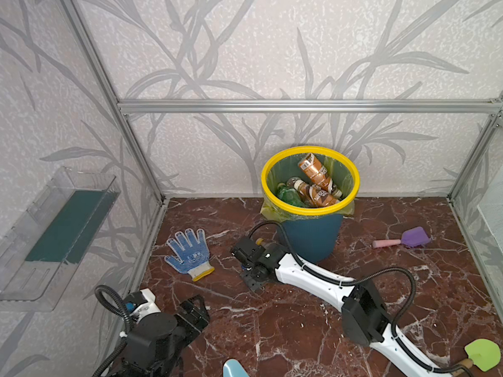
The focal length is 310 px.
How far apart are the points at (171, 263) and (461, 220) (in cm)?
110.3
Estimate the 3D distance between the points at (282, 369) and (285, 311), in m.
0.165
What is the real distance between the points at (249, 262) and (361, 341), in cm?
31.5
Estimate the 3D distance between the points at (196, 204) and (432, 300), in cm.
91.3
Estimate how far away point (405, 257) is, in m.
1.064
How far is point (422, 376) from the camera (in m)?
0.644
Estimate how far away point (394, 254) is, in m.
1.067
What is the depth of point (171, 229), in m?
1.140
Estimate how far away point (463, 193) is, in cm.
123.1
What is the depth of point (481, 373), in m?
0.814
